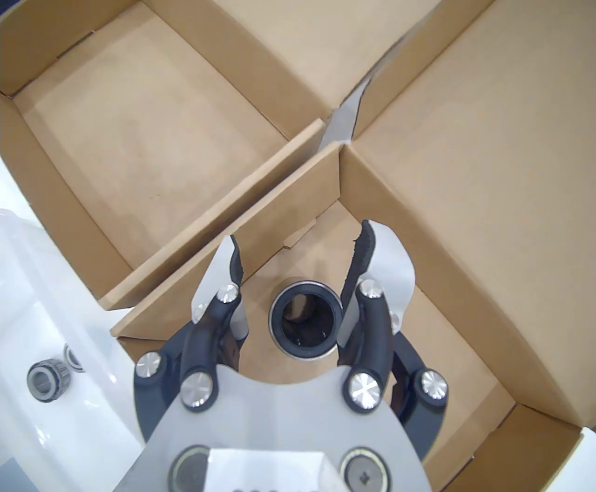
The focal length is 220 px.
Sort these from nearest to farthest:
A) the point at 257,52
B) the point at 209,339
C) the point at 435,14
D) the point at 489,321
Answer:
1. the point at 209,339
2. the point at 435,14
3. the point at 489,321
4. the point at 257,52

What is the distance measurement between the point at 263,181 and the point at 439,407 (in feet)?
0.49

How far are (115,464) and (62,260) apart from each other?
0.20m

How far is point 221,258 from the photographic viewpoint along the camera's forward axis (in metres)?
0.10

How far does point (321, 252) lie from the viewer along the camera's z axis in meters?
0.22

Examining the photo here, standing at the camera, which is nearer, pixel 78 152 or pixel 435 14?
pixel 435 14

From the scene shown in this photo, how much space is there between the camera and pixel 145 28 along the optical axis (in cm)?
24.6

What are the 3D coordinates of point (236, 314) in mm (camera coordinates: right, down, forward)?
(-21, 30, 86)

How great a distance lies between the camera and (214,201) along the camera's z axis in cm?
22.0

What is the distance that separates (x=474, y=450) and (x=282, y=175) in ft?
1.07

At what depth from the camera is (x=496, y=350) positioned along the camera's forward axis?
0.585 ft

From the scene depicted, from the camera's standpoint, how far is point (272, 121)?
0.23m

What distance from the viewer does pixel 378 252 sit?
0.09 m

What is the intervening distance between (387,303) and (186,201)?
0.670 ft

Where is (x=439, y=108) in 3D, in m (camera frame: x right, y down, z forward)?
(0.095, -0.081, 0.135)

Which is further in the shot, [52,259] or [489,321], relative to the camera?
[489,321]

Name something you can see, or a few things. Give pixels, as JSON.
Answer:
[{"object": "dark cylinder", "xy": [304, 321]}]

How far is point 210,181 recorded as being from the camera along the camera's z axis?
223 millimetres
